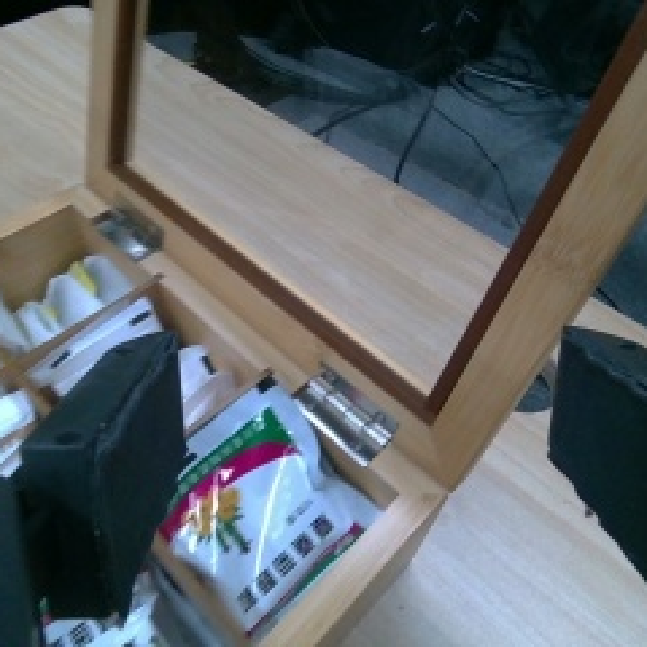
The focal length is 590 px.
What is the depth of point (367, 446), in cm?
21.0
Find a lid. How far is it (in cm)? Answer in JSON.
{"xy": [438, 335], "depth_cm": 21.1}
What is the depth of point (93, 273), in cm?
28.8
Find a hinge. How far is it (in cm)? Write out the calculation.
Position in the image: (343, 411)
Endpoints: (307, 384), (382, 446)
Apparent size = √((382 - 307)² + (446 - 384)²) = 97 px
Actual size ≈ 3.6 cm
Distance from the camera = focal length × actual size / apparent size = 590 × 3.6 / 97 = 21.9 cm
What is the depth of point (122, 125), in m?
0.27
